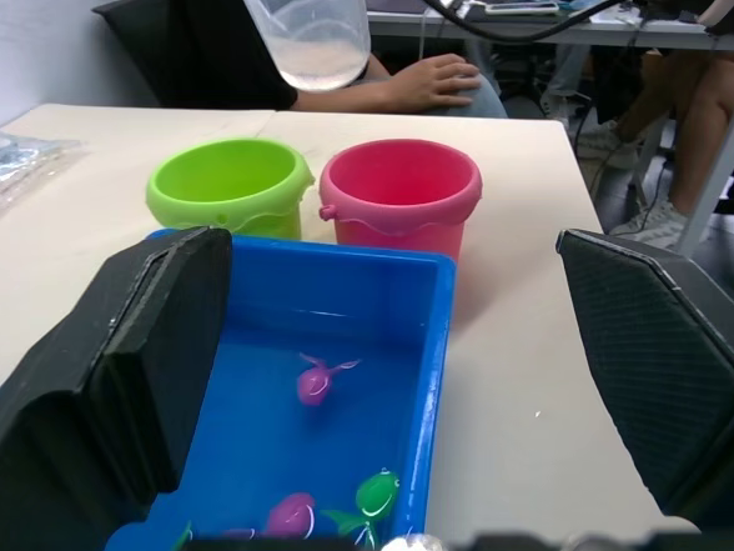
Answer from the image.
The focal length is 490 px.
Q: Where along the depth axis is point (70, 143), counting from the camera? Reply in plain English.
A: Point (70, 143) lies at roughly 63.5 centimetres from the camera.
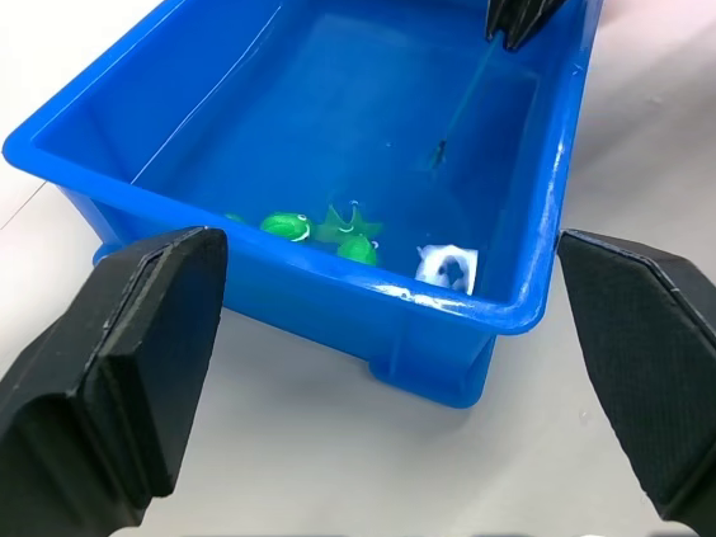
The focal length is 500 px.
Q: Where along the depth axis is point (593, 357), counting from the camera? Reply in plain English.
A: Point (593, 357) lies at roughly 8.6 centimetres from the camera.
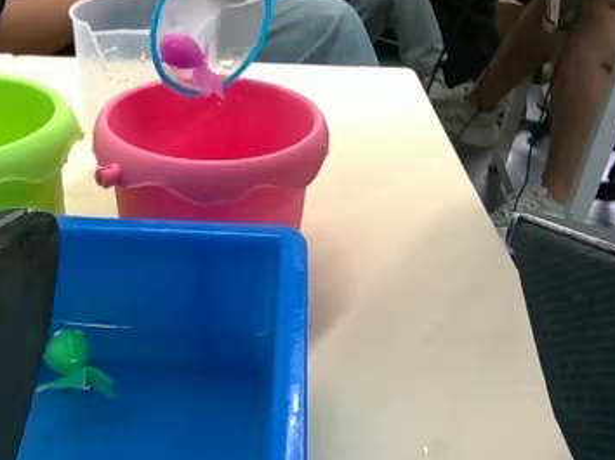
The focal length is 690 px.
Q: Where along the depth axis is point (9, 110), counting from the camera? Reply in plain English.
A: Point (9, 110) lies at roughly 34.9 centimetres from the camera.
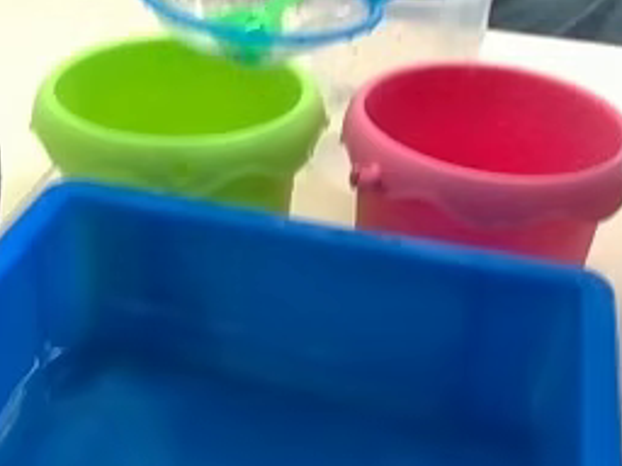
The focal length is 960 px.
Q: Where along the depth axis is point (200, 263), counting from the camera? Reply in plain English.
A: Point (200, 263) lies at roughly 32.9 centimetres from the camera.
